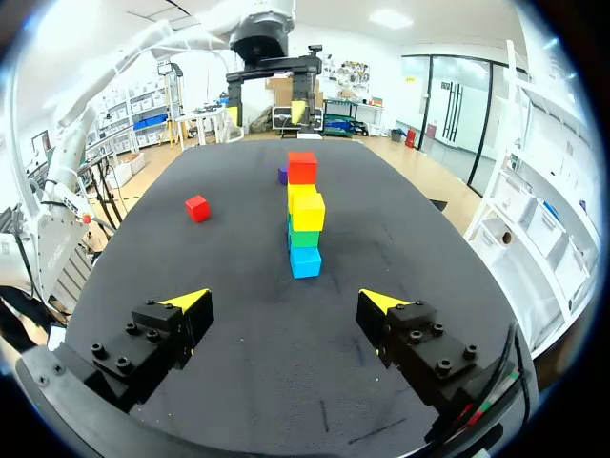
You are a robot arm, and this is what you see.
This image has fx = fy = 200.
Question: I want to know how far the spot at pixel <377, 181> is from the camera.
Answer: 45.1 centimetres

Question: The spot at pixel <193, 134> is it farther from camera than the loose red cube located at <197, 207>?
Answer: yes

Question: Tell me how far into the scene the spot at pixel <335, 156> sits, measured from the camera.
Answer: 57.5 centimetres

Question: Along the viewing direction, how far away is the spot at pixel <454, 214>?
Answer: 178.6 centimetres

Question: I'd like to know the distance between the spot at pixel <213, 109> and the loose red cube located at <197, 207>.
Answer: 240.3 centimetres

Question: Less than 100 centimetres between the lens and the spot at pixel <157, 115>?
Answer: no

